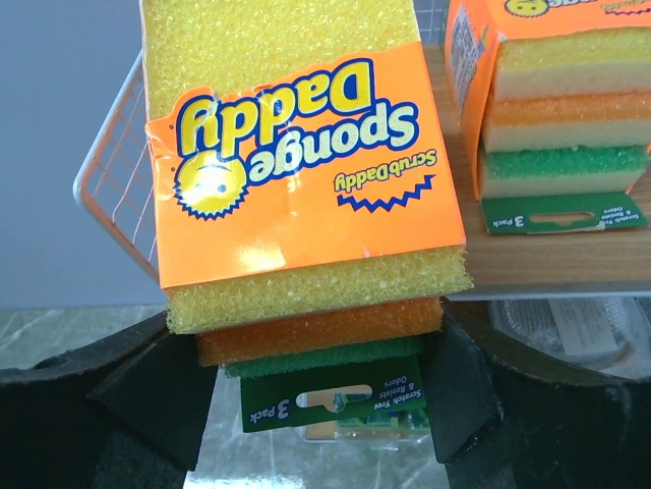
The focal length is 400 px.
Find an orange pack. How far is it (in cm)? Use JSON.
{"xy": [315, 167], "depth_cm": 9.6}
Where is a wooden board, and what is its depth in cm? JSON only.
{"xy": [606, 262], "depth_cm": 17.1}
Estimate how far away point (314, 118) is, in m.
0.098
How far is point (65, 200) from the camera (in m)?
0.450
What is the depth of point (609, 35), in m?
0.151
